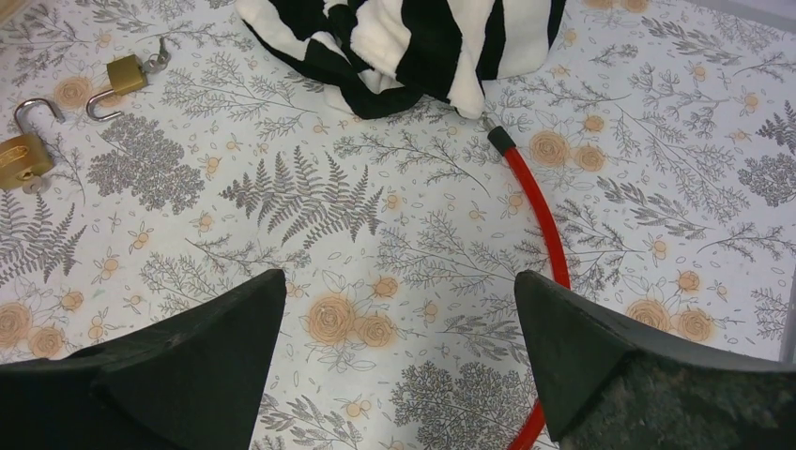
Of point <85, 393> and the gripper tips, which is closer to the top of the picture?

the gripper tips

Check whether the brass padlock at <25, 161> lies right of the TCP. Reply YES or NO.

NO

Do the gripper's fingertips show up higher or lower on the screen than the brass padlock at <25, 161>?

lower

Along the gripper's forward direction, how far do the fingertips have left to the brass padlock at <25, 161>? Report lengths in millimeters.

214 mm

